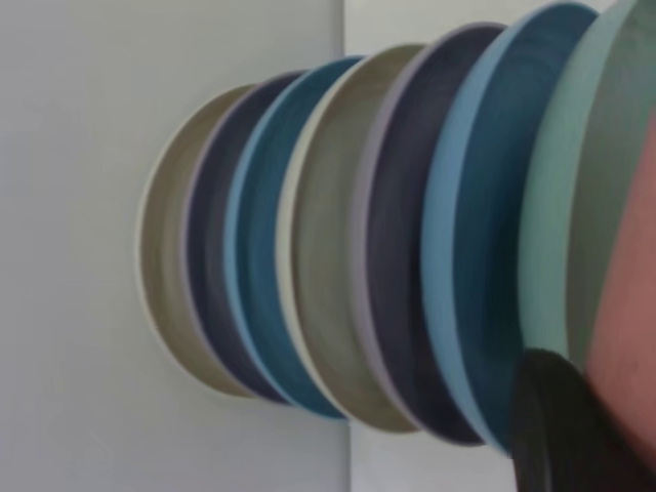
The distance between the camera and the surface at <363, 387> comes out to 0.28 m.
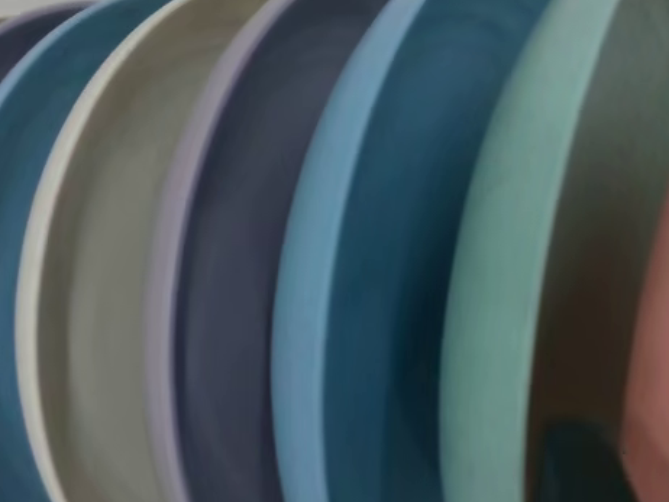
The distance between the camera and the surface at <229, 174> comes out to 0.19 m.
